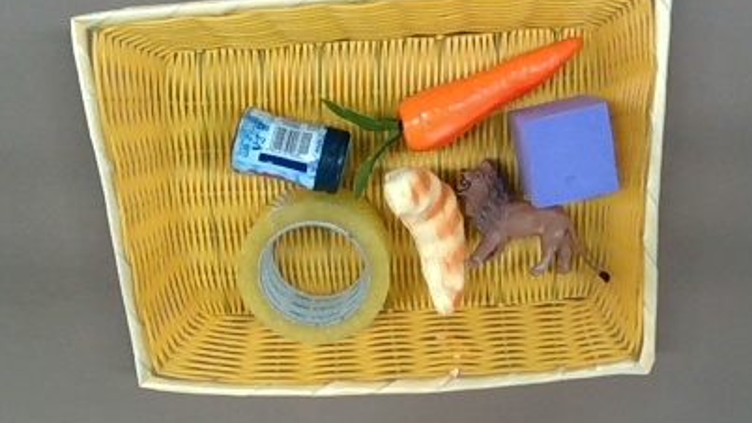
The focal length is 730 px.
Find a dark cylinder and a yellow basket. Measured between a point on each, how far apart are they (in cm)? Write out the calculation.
Dark cylinder: at (290, 148), depth ≈ 50.4 cm
Yellow basket: at (115, 210), depth ≈ 50.3 cm
Gap across the image ≈ 13.0 cm
Depth gap = 50.4 - 50.3 = 0.1 cm
Total distance = √(gap across the image² + depth gap²) = √(13.0² + 0.1²) = 13.0 cm
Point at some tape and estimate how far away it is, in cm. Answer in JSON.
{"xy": [313, 268], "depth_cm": 57.5}
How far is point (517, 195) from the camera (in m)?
0.54
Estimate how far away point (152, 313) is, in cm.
54.3
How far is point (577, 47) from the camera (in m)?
0.51
